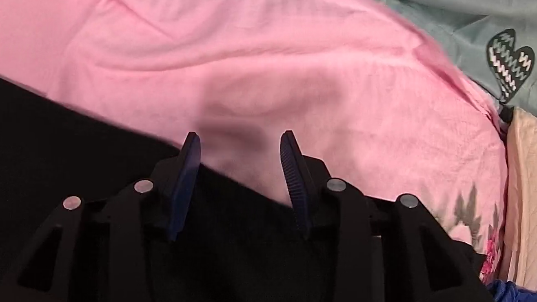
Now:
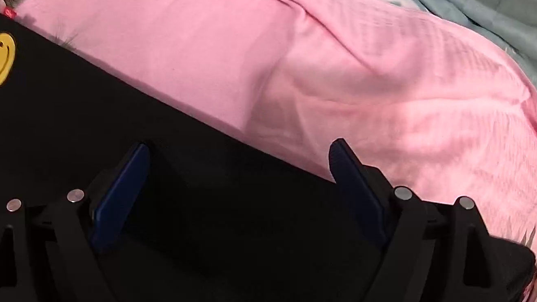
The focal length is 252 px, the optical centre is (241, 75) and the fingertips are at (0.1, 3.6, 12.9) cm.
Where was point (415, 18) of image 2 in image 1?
out of view
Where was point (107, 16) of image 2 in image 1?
out of view
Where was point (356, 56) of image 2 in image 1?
[154, 25]
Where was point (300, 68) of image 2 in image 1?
[88, 42]
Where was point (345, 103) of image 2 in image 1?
[131, 68]
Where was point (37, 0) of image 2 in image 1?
out of view
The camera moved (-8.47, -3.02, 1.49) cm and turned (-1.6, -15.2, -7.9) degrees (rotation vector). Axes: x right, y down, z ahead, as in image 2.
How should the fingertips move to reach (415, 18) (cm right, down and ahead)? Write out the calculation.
Match in image 1: out of view, so can't triangulate
Depth by eye: about 16.0 cm
Right of the camera: about 13.7 cm
Down from the camera: about -4.5 cm
From the fingertips = (right, down, depth) - fingertips = (13.7, -4.5, 16.0) - (0.1, 3.6, 12.9) = (13.6, -8.1, 3.1) cm
Would the fingertips close on that exact spot? no
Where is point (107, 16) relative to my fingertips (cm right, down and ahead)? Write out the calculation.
Match in image 1: out of view, so can't triangulate
Depth by eye: about 16.0 cm
Right of the camera: about -9.6 cm
Down from the camera: about -4.3 cm
From the fingertips = (right, down, depth) - fingertips = (-9.6, -4.3, 16.0) - (0.1, 3.6, 12.9) = (-9.7, -7.9, 3.1) cm
Would the fingertips close on that exact spot? no
